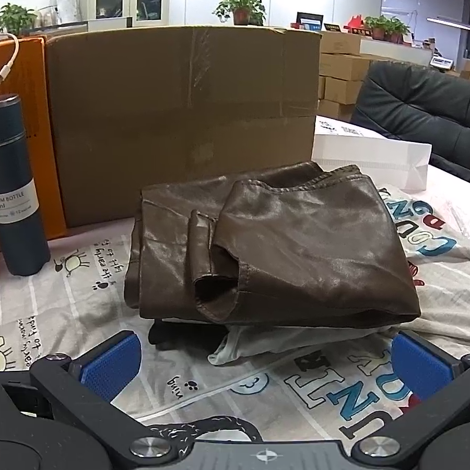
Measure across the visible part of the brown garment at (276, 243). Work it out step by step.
True size ≈ 25.4 cm
Edge pixels: (132, 240), (401, 246)
Size in pixels = √((401 - 132)² + (246 - 240)²) = 269 px
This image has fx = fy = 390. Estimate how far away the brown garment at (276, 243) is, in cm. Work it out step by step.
Depth = focal length × true size / size in pixels = 390 × 25.4 / 269 = 36.8 cm
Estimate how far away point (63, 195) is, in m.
0.505
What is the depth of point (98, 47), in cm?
43.1
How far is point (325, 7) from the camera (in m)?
4.555
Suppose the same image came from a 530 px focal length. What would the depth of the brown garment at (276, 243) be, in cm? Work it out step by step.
Depth = focal length × true size / size in pixels = 530 × 25.4 / 269 = 50.0 cm
